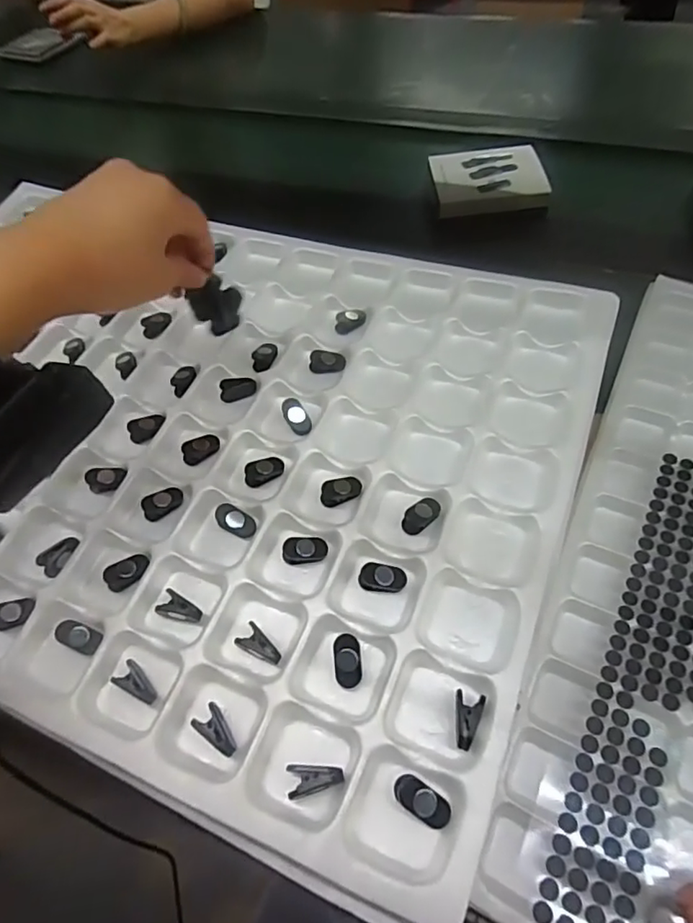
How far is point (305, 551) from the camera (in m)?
0.29
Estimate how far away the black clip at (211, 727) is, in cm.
24.8
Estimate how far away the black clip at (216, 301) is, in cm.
35.1
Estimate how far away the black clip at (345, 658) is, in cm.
25.7
